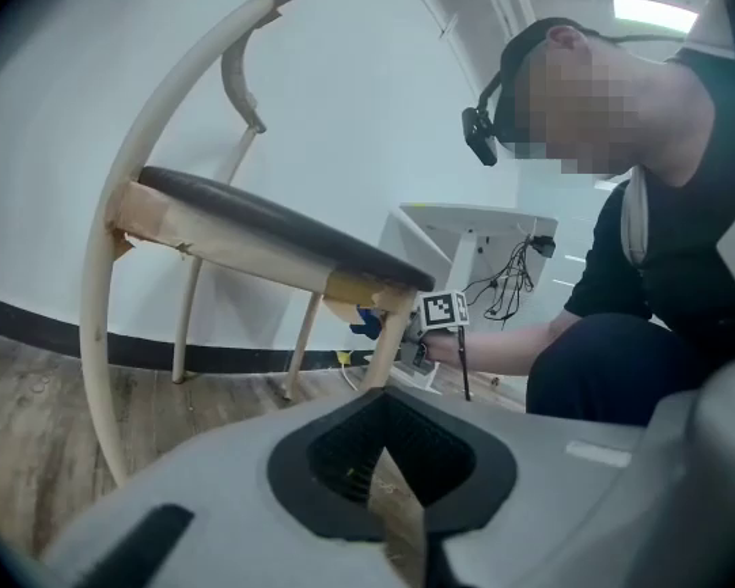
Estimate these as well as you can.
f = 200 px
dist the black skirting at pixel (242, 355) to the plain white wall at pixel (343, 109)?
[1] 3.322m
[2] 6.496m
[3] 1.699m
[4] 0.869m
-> 4
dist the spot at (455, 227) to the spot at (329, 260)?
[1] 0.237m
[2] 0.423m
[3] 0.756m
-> 3
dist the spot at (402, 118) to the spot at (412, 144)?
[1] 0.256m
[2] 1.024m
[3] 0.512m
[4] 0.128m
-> 4
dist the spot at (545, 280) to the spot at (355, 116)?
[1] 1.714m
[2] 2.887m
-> 1
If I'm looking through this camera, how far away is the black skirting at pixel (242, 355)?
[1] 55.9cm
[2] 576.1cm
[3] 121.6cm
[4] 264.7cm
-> 1
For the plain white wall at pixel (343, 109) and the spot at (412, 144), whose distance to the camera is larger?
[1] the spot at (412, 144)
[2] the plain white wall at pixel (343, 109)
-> 1
